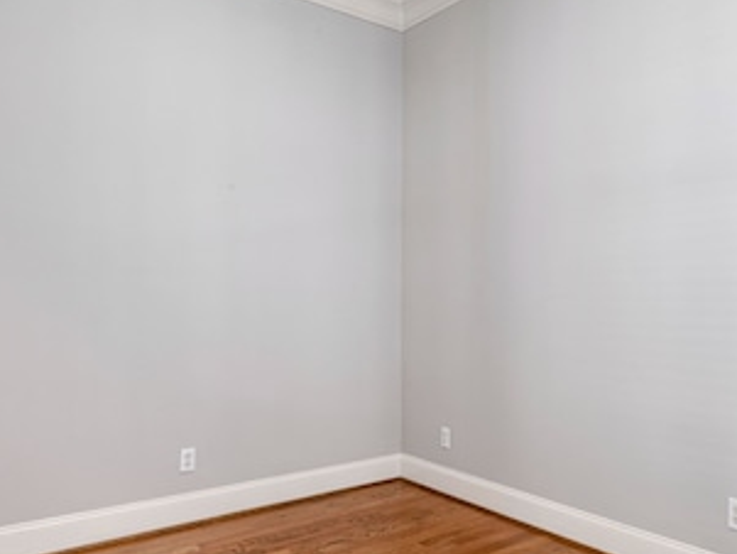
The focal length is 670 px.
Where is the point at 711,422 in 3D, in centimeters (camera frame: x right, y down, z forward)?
(128, 54, 228)

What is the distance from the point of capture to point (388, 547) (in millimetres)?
2980

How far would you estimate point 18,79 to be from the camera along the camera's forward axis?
3.11 metres

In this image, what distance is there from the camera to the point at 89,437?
127 inches

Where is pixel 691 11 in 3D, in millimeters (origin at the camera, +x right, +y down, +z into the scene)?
(1240, -1019, 2393)

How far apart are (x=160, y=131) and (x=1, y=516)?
5.73 ft

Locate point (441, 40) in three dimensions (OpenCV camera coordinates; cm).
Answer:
(44, -132, 379)

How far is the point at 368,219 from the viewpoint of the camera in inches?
157

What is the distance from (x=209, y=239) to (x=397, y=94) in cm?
144

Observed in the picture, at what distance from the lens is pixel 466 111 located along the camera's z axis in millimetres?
3595

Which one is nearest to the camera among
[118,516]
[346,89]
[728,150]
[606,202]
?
[728,150]

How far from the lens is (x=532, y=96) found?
3.16 metres

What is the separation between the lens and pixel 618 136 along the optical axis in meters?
2.69

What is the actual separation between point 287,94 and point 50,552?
2378 millimetres

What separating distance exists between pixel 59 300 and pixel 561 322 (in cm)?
215

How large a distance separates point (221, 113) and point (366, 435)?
1893 millimetres

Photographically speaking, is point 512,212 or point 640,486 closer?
point 640,486

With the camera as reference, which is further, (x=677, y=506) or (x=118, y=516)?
(x=118, y=516)

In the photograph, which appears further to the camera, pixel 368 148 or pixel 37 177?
pixel 368 148

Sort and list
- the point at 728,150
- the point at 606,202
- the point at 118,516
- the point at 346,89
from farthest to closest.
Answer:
the point at 346,89 > the point at 118,516 > the point at 606,202 > the point at 728,150

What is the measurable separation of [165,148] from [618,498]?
2.59m

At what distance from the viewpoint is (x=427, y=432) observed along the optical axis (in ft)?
12.7

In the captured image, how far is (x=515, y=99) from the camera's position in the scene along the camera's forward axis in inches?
129
